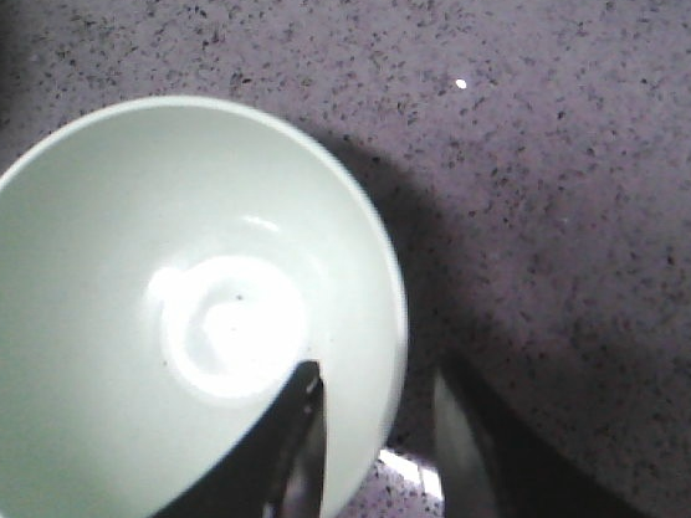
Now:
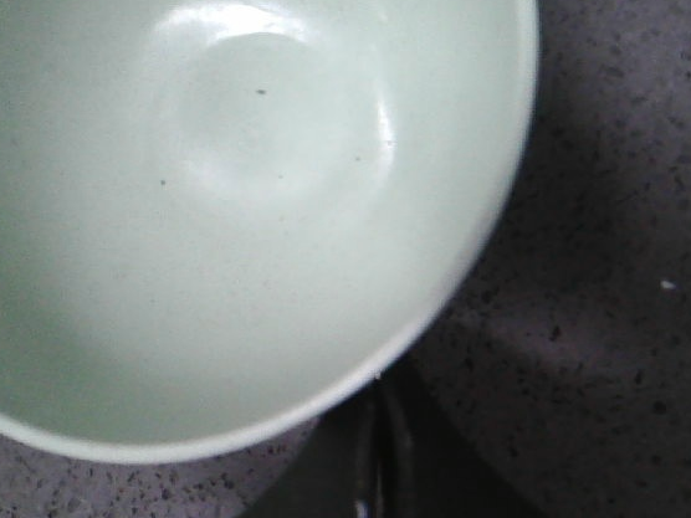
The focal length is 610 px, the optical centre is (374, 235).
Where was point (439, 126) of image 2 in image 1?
[354, 341]
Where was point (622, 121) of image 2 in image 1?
[487, 318]
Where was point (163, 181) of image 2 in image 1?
[160, 368]
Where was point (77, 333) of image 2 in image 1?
[104, 500]
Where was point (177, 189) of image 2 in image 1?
[170, 374]
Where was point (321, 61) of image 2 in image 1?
[275, 279]
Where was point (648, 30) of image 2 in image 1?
[503, 254]
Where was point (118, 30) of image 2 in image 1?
[128, 261]
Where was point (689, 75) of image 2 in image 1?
[531, 287]
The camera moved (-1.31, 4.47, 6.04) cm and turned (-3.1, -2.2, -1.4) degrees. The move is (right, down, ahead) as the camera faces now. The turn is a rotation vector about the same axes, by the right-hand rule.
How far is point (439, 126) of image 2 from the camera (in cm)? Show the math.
In image 1: (354, 341)
Lens distortion: small
With the camera's turn undone = (354, 341) rotated by (3.1, 2.2, 1.4) degrees = (375, 307)
Disparity in y = 307 - 126 = 181 px
Pixels from centre = 307 - 235 = 72 px
Depth = (focal length * move down - pixels from centre * move ahead) / disparity = (610 * 4.47 - 72 * 6.04) / 181 = (2726.7 - 434.88) / 181 = 2291.82 / 181 = 12.7 cm
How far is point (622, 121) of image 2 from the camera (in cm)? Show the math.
In image 1: (487, 318)
Lens distortion: small
With the camera's turn undone = (487, 318) rotated by (3.1, 2.2, 1.4) degrees = (509, 288)
Disparity in y = 288 - 121 = 167 px
Pixels from centre = 288 - 235 = 53 px
Depth = (focal length * move down - pixels from centre * move ahead) / disparity = (610 * 4.47 - 53 * 6.04) / 167 = (2726.7 - 320.12) / 167 = 2406.58 / 167 = 14.4 cm
